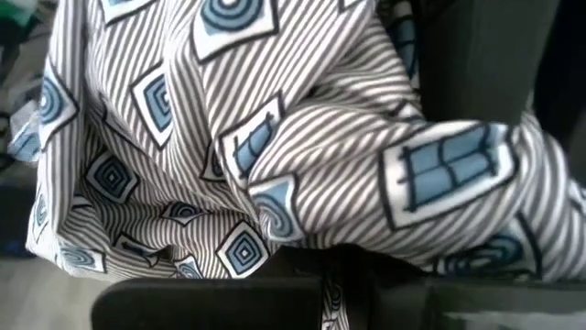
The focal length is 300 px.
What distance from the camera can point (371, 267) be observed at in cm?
6.4

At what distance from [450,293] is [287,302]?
0.020m

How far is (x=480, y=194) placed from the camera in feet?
0.166

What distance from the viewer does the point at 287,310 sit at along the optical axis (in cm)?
3.7

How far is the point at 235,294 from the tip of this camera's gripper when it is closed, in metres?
0.076

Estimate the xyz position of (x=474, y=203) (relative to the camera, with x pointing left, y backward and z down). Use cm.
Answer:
(-3.1, -5.1, 0.6)

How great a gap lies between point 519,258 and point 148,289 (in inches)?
2.43

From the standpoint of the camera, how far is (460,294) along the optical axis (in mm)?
36

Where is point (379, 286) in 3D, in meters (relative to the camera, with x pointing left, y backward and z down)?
(-0.016, -0.057, 0.023)

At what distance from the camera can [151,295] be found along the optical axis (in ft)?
0.119

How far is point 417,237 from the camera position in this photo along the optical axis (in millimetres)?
54

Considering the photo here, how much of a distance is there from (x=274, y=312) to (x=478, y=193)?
3.9cm

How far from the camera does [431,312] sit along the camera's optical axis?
0.124 feet

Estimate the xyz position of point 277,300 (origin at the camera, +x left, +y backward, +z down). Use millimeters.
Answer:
(2, -36, 16)

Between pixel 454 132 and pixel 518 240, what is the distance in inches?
0.91

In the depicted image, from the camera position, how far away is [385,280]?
2.32 inches

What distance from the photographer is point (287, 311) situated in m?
0.037
